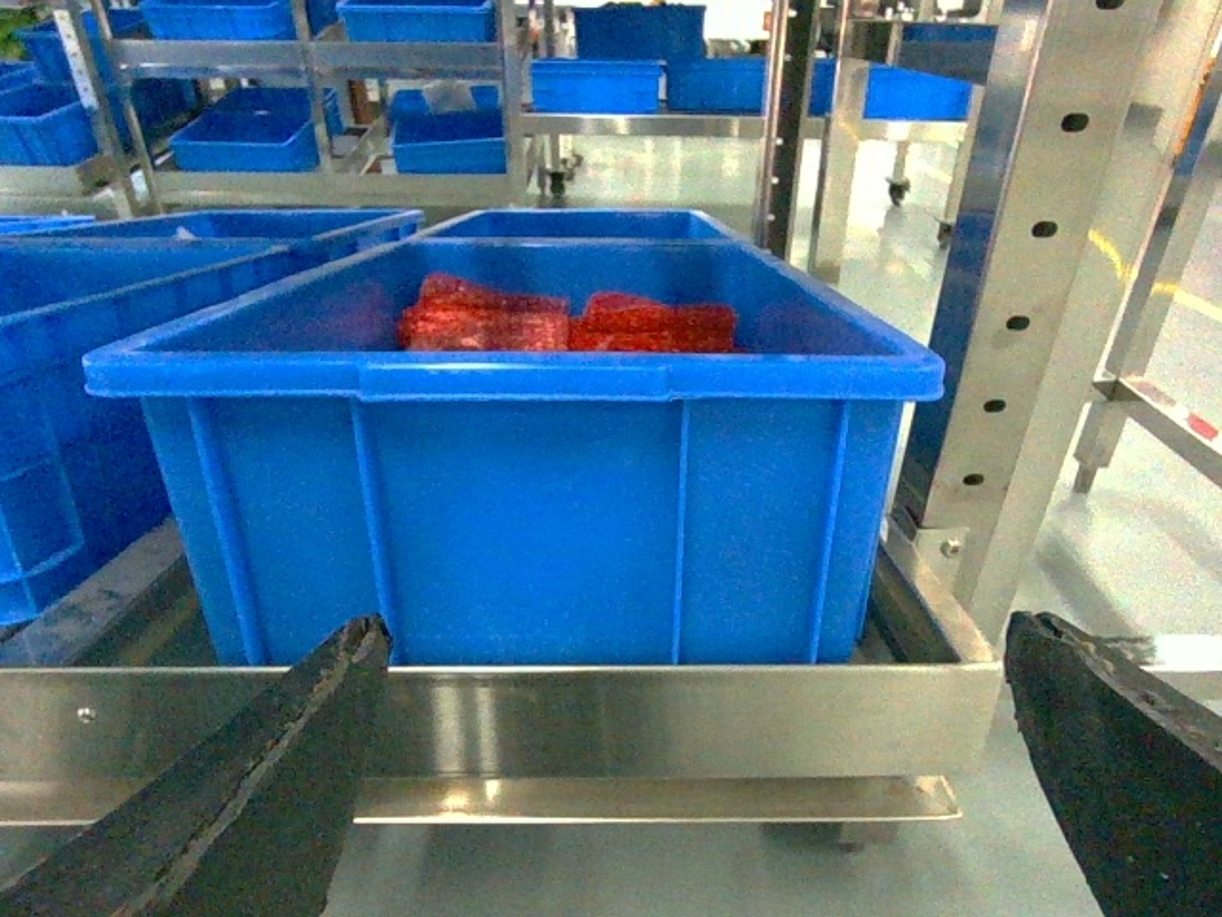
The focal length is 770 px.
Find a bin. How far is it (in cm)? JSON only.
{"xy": [514, 497], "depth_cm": 32.9}
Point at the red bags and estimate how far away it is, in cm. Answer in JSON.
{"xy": [562, 316], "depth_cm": 67.0}
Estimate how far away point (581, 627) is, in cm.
36.0
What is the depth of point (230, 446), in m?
0.32
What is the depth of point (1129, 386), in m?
1.08
